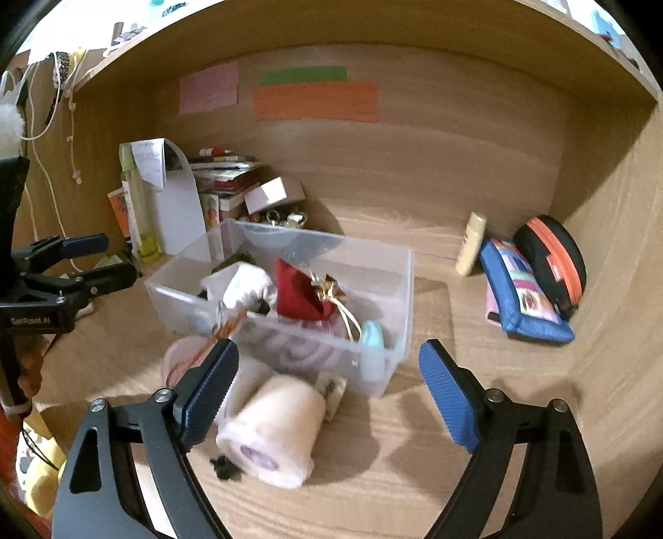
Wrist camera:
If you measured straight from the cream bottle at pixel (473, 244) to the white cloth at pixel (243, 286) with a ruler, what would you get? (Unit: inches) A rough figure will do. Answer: 13 inches
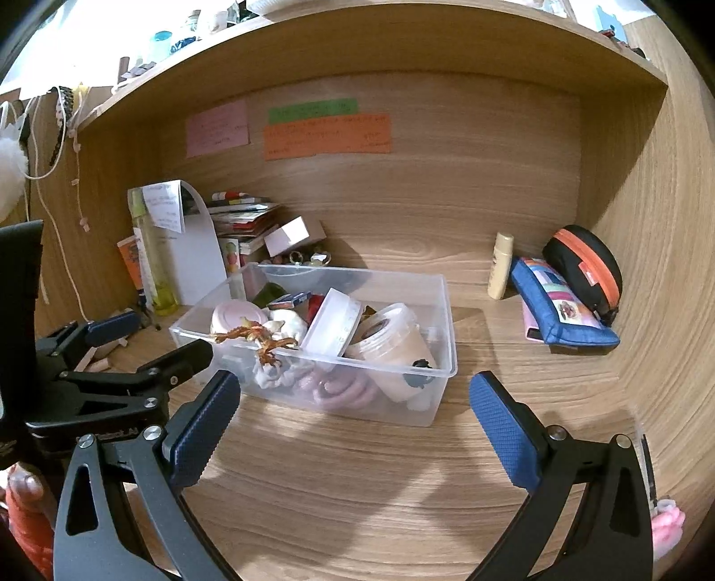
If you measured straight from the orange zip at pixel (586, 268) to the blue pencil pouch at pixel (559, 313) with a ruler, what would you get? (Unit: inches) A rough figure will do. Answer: 3 inches
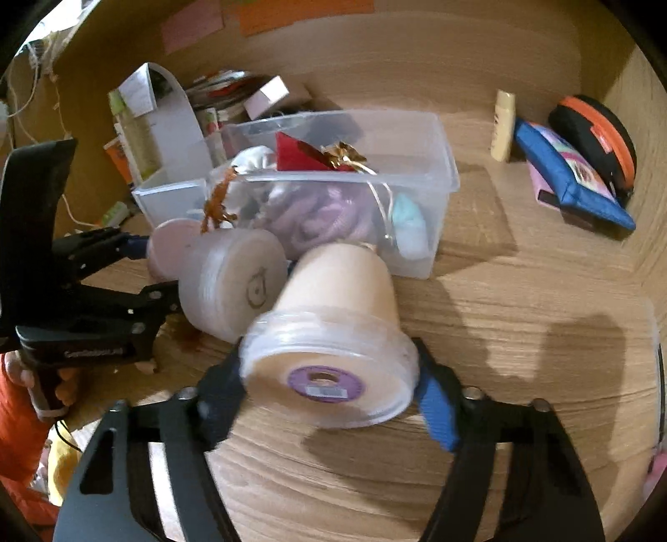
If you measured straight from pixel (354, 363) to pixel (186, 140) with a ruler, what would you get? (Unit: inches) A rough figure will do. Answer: 15 inches
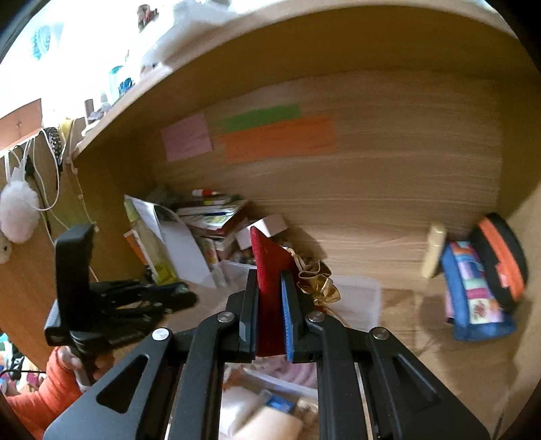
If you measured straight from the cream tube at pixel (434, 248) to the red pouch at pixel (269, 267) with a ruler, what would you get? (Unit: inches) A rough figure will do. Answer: 12 inches
